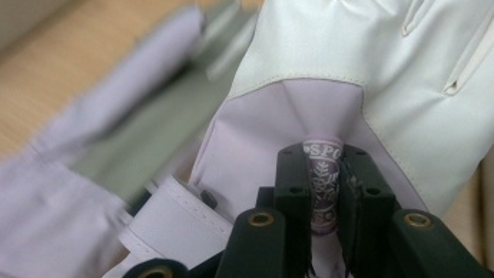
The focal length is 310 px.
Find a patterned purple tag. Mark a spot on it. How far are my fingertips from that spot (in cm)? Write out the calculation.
Where the fingertips would meet: pixel (314, 181), depth ≈ 11.2 cm
Patterned purple tag: pixel (322, 151), depth ≈ 9.7 cm
Ahead = object depth - fingertip depth = 9.7 - 11.2 = -1.5 cm
Right of the fingertips ≈ 0.1 cm
Down from the fingertips ≈ -1.0 cm
Distance = √(ahead² + right² + down²) = √((-1.5)² + 0.1² + (-1.0)²) = 1.8 cm
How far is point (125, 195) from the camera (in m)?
0.173
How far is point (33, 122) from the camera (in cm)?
24.7
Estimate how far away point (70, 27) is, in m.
0.308
